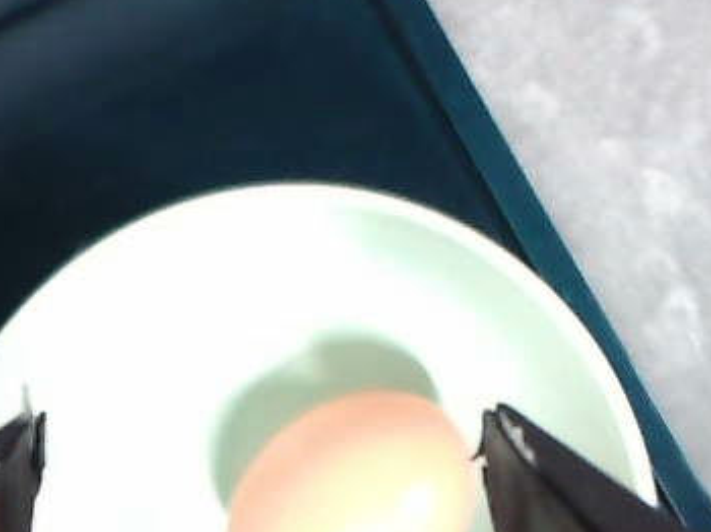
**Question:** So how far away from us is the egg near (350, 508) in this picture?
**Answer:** Estimated at 19.9 cm.

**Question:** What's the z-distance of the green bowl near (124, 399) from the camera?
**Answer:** Close to 20.4 cm.

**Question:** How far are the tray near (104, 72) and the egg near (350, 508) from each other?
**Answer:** Approximately 11.8 cm.

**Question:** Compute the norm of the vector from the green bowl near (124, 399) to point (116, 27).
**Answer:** Somewhere around 9.0 cm.

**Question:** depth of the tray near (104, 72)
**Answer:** Somewhere near 22.0 cm.

